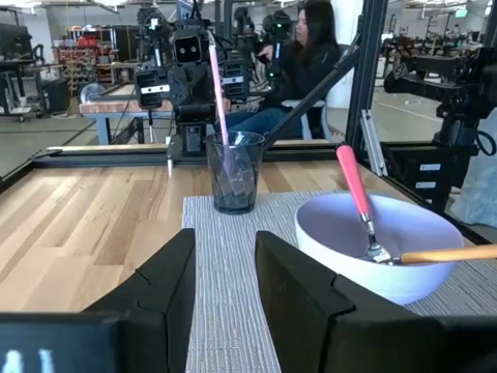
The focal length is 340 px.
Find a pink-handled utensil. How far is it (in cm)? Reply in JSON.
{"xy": [377, 249], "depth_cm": 34.9}
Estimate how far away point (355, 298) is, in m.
0.06
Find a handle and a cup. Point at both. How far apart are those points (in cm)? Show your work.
Handle: pixel (345, 150), depth: about 41.1 cm
Cup: pixel (234, 160), depth: about 48.4 cm
Gap across the image: about 12.9 cm
Depth gap = 48.4 - 41.1 = 7.3 cm
Distance = sqrt(gap across the image^2 + depth gap^2) = sqrt(12.9^2 + 7.3^2) = 14.8 cm
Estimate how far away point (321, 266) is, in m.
0.08
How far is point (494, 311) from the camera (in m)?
0.32
